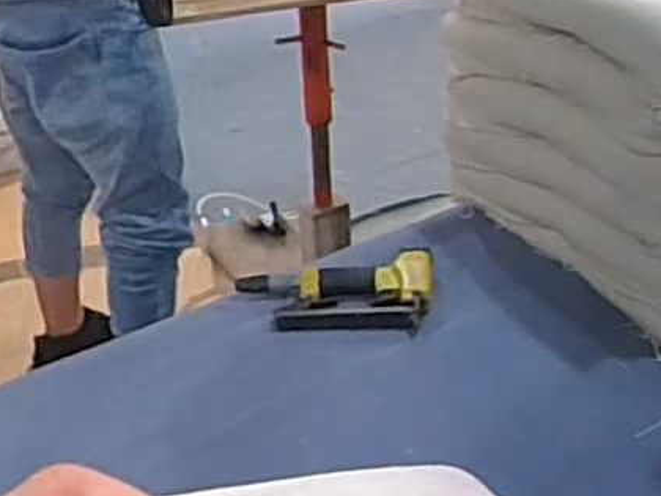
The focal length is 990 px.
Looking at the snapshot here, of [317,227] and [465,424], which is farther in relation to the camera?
[317,227]

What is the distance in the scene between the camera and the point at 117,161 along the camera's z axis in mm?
1451

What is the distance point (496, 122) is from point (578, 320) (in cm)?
28.2

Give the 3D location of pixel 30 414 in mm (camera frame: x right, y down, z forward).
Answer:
(-319, 180, 1109)

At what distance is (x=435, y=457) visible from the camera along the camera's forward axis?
3.411ft

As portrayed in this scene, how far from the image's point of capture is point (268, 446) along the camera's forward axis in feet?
3.552

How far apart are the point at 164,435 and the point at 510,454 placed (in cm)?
37.1

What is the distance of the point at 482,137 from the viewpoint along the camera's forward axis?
52.18 inches

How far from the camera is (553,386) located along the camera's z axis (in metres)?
1.136

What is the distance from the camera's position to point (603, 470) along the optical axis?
0.958 metres

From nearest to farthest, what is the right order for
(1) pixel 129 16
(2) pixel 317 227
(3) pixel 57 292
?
(1) pixel 129 16 → (3) pixel 57 292 → (2) pixel 317 227

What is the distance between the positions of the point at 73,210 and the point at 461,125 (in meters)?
0.750

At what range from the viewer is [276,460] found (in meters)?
1.062

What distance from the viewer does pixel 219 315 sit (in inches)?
50.13

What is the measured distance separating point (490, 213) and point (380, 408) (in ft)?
1.308

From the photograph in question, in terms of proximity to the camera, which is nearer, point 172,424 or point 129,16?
point 172,424

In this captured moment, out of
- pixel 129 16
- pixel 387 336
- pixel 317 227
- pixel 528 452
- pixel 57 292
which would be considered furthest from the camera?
pixel 317 227

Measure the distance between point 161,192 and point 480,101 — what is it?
507 millimetres

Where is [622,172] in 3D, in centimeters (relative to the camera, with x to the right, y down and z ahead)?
(33.3, -8.7, 110.5)

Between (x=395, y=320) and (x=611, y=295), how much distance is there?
27.4cm

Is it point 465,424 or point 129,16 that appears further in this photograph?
point 129,16

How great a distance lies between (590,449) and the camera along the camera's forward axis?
996mm

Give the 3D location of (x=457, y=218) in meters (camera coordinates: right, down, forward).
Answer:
(0.186, -0.044, 1.445)
